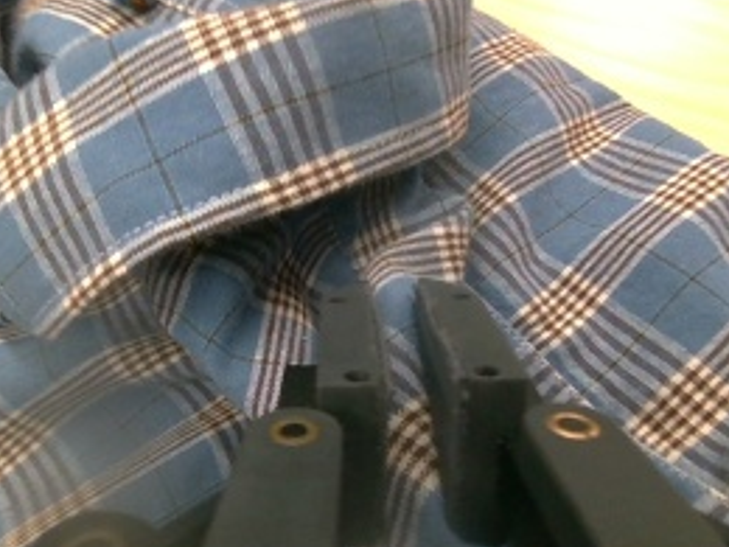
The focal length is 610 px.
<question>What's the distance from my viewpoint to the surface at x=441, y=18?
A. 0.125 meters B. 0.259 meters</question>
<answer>A</answer>
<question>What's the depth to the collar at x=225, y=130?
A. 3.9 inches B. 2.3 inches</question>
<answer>A</answer>
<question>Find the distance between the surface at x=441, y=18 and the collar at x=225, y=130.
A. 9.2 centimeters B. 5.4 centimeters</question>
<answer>B</answer>
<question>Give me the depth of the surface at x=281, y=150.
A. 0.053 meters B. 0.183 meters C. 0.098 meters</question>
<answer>C</answer>
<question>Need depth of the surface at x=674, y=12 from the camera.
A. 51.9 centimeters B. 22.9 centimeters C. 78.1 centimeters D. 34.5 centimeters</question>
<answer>B</answer>
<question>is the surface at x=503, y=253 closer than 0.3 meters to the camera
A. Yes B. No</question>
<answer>A</answer>
